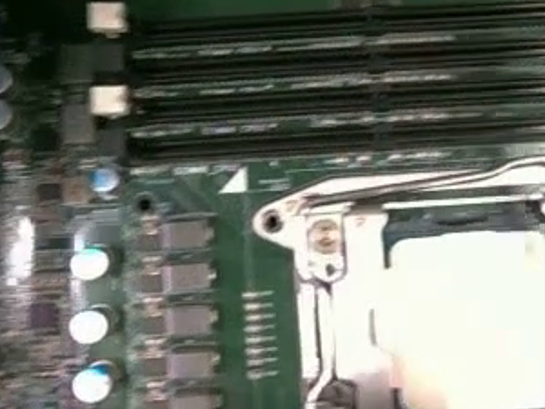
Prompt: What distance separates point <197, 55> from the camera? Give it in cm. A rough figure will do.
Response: 19

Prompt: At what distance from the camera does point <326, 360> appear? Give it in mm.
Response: 176

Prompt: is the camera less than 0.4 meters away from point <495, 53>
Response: Yes.

